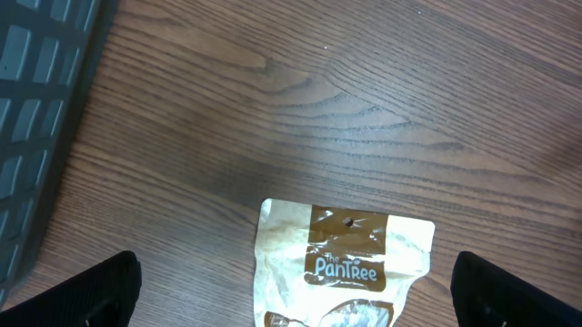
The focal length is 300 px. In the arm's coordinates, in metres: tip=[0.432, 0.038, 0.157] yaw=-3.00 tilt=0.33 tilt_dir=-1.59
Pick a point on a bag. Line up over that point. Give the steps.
Bag: pixel (344, 258)
Spot straight below the gripper: (279, 179)
Gap right in the picture ≈ 0.059 m
Gap up in the picture ≈ -0.073 m
Picture right, in the arm's axes = (cos(yaw), sin(yaw)) = (cos(-3.00), sin(-3.00)) = (-0.990, -0.141)
Picture up, in the arm's axes = (-sin(yaw), cos(yaw)) = (0.141, -0.990)
Move = gap right · picture right + gap up · picture up = 0.059 · (-0.990, -0.141) + (-0.073) · (0.141, -0.990) = (-0.069, 0.064) m
New position = tip + move = (0.432, 0.038) + (-0.069, 0.064) = (0.363, 0.102) m
Distance to move = √((-0.069)² + 0.064²) = 0.094 m
Lined up before the move (within 0.02 m)? 0.094 ≥ 0.02, so no
